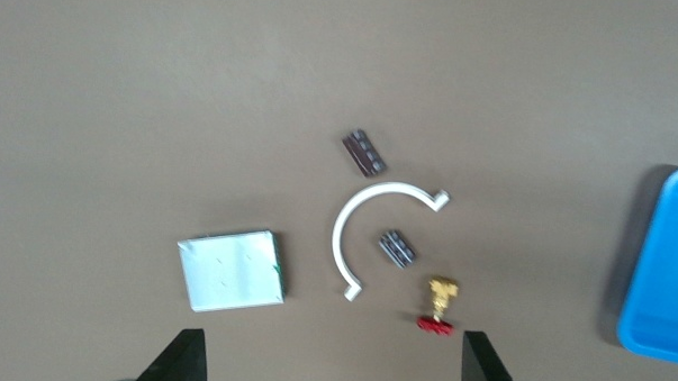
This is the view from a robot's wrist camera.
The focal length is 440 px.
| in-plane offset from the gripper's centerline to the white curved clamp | right 0.043 meters; up 0.027 meters |
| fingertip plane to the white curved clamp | 0.427 meters |
